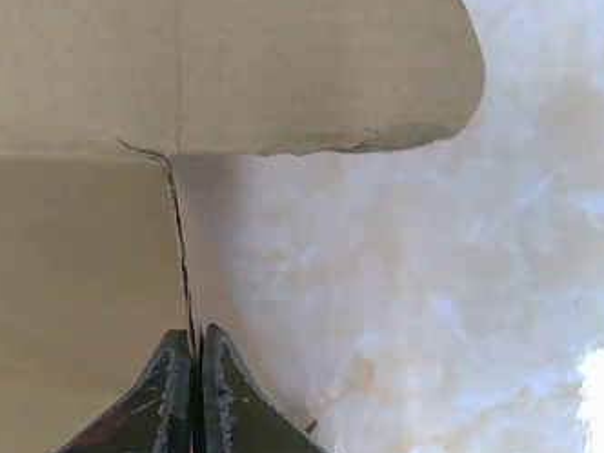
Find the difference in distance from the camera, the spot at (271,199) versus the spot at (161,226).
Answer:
Approx. 22.7 centimeters
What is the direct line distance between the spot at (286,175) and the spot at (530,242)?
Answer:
Approx. 12.7 centimeters
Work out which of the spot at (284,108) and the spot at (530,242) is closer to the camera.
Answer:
The spot at (284,108)
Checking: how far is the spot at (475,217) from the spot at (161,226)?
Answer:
Approx. 24.1 centimeters
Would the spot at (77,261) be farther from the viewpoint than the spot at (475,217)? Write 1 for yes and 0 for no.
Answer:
0
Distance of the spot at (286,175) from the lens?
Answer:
Approx. 38.7 centimeters
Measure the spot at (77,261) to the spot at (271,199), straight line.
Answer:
Approx. 20.7 centimeters
